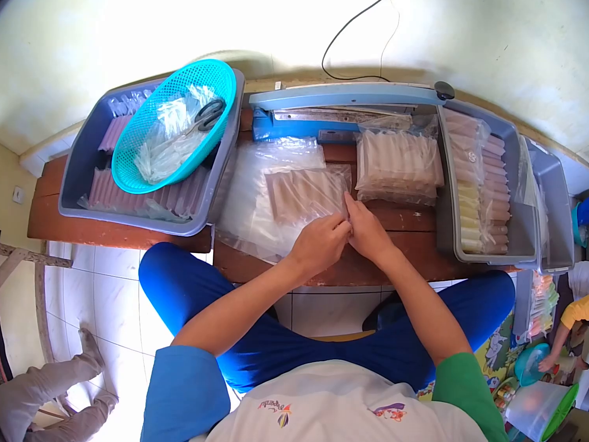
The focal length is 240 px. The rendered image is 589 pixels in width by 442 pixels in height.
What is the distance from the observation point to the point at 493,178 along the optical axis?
456 millimetres

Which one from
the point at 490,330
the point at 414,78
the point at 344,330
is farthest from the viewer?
the point at 344,330

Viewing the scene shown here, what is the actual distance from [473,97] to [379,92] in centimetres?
37.9

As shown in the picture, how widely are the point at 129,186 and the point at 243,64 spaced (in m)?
0.380

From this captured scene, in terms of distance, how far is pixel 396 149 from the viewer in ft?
1.453

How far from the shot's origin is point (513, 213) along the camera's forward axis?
17.61 inches

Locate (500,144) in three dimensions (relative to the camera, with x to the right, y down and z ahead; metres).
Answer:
(0.590, -0.227, 0.474)

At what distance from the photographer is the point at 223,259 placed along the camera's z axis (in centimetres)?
49.3

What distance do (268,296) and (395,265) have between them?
0.225m

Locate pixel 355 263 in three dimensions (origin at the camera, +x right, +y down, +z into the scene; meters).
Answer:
(0.128, 0.089, 0.493)

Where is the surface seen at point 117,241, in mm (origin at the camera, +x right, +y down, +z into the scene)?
(-479, 52, 520)

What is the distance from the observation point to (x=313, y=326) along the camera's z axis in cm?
75.1

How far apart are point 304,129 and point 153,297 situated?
467 mm

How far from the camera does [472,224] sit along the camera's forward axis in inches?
17.60

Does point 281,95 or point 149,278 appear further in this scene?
point 281,95

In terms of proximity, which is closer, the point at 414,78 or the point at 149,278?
the point at 149,278

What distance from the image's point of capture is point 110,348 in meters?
0.711

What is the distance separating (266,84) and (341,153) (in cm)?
26.1

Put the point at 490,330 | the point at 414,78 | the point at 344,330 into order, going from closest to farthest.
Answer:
the point at 490,330, the point at 414,78, the point at 344,330

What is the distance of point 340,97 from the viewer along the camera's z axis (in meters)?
0.413

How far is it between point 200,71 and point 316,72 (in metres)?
0.277

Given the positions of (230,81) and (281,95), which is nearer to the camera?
(230,81)

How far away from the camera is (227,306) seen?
1.154 feet
